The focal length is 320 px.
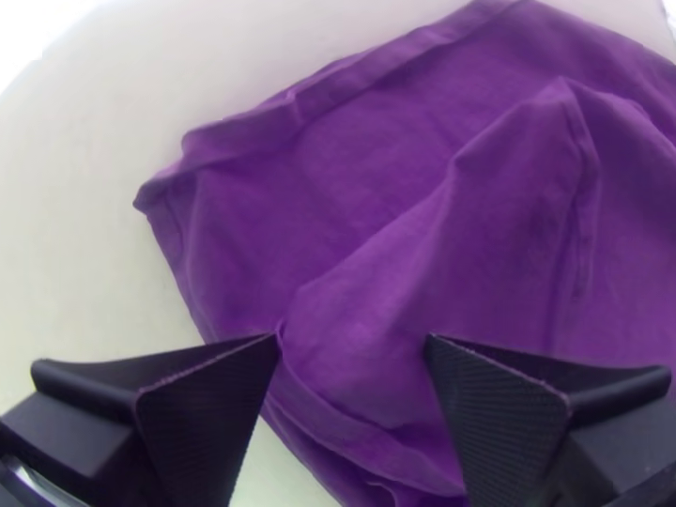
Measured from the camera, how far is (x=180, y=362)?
6.0 centimetres

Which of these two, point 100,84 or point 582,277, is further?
point 100,84

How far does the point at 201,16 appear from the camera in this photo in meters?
0.153

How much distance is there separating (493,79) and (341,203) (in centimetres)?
10.3

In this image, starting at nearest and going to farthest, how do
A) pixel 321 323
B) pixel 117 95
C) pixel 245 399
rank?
pixel 245 399 → pixel 321 323 → pixel 117 95

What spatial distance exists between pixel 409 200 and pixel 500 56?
102mm

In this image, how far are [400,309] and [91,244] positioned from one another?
0.166 metres

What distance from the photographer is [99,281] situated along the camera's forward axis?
14.3cm

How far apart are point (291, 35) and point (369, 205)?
11.2cm

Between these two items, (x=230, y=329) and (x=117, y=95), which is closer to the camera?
(x=230, y=329)

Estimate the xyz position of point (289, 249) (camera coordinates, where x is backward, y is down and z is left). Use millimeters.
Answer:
(-132, -2, 20)

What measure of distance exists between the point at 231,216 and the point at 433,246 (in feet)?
0.264

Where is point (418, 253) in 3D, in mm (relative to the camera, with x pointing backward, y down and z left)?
(-115, 0, -29)

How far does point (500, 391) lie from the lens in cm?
5.9

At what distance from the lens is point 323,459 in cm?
12.0

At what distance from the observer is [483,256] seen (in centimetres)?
11.9

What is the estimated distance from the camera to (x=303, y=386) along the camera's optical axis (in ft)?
0.375

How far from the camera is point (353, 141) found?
0.443 feet

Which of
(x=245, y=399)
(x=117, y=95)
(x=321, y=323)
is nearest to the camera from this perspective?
(x=245, y=399)

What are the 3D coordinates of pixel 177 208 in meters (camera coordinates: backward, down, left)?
(-0.129, -0.020, 0.070)

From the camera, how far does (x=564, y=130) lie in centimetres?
11.9

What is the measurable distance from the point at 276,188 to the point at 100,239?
0.107m
